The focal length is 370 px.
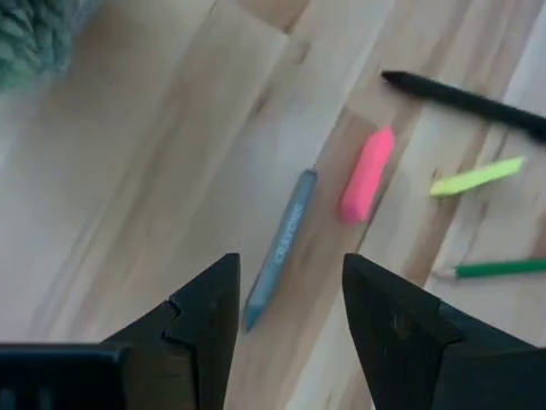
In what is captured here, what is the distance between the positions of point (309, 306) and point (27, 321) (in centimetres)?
13.8

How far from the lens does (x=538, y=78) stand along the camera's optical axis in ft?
0.782

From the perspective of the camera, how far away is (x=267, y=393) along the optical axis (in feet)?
0.620

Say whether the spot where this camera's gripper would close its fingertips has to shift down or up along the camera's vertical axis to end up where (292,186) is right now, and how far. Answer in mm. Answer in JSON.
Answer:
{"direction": "up", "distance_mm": 30}

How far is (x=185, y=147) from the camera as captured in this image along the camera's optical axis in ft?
0.624

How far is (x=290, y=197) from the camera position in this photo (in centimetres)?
19.9

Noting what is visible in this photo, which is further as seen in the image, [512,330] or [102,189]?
[512,330]

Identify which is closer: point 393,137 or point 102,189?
point 102,189

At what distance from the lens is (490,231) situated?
0.223 metres

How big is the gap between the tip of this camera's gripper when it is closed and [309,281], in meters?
0.092

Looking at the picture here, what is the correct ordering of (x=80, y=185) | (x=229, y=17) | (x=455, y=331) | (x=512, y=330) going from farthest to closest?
(x=512, y=330)
(x=229, y=17)
(x=80, y=185)
(x=455, y=331)

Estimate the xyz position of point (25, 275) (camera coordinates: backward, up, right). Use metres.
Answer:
(-0.170, -0.033, -0.117)

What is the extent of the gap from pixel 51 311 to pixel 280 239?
0.383 feet

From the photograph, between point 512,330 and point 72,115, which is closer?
point 72,115

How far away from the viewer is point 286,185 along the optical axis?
20.0cm

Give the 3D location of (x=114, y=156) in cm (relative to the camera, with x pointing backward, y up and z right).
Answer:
(-18.2, 2.4, -8.0)

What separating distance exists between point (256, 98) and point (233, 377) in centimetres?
14.7

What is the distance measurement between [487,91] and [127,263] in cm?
23.3

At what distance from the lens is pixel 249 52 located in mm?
201

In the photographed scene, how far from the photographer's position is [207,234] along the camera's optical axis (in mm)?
189

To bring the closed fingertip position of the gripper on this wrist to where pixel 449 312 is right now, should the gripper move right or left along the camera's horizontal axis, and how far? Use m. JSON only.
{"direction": "right", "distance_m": 0.026}

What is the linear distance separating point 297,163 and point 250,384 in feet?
0.388

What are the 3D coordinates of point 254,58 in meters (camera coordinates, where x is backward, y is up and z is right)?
(-0.201, 0.080, -0.010)

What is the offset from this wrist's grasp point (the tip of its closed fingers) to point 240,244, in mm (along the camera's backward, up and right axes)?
(-83, 0, -24)

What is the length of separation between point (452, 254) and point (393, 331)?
0.533ft

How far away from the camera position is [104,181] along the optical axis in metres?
0.181

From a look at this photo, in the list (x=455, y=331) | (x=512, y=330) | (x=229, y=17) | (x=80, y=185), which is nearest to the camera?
(x=455, y=331)
